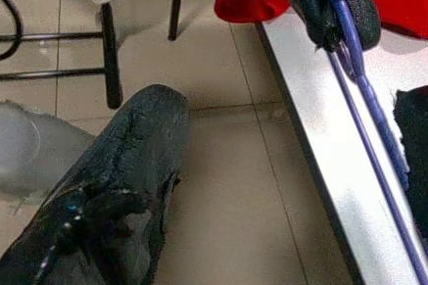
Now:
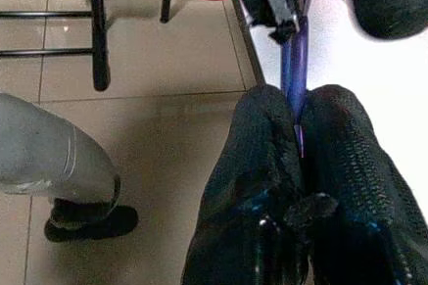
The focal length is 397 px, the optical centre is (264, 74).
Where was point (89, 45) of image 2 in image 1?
[101, 65]
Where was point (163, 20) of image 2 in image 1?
[171, 37]
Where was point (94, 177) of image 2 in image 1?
hidden
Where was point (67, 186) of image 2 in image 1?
hidden
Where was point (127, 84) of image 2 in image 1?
hidden
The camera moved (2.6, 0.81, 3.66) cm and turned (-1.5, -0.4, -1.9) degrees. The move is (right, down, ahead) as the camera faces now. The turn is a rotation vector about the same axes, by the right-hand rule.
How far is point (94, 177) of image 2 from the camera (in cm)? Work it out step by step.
Match in image 1: hidden, so can't triangulate
Depth by eye ≈ 51.9 cm
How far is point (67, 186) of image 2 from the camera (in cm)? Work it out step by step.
Match in image 1: hidden, so can't triangulate
Depth by eye ≈ 46.9 cm
